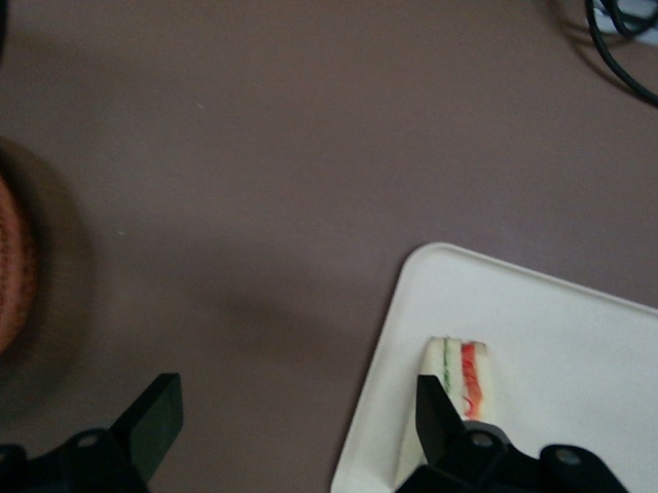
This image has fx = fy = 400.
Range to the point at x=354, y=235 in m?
0.361
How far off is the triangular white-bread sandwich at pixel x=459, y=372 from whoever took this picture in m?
0.334
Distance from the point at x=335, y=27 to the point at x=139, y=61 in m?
0.189
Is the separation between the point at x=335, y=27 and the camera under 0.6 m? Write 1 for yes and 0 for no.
1
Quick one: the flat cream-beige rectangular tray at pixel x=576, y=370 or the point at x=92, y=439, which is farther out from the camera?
flat cream-beige rectangular tray at pixel x=576, y=370
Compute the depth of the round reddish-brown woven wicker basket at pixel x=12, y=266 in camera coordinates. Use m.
0.322
